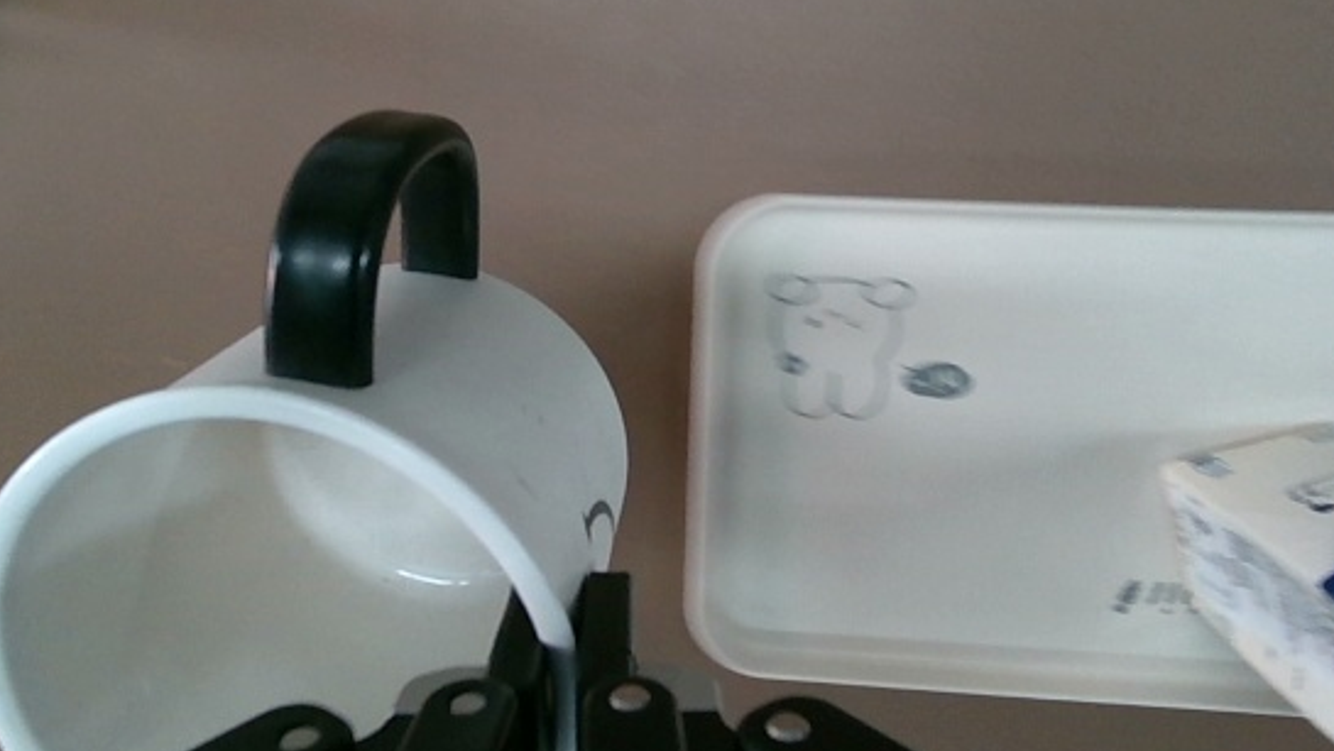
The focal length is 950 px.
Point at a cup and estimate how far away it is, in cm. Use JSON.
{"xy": [309, 522], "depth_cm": 20.6}
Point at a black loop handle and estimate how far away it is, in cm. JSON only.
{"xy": [378, 162], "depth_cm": 13.3}
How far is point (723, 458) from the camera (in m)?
0.422
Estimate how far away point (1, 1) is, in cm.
42.2
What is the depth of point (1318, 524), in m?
0.322
